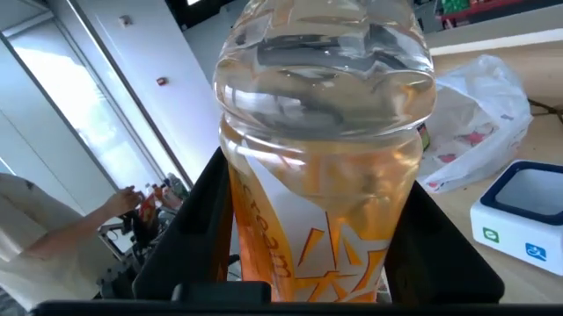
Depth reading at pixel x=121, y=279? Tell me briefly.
18.8 inches, roughly.
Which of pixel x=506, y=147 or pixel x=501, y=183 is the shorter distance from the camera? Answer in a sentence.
Pretty sure it's pixel x=501, y=183.
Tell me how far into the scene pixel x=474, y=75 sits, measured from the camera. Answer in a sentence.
It's 20.8 inches away.
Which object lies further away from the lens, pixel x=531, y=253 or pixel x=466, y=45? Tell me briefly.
Pixel x=466, y=45, I'd say.
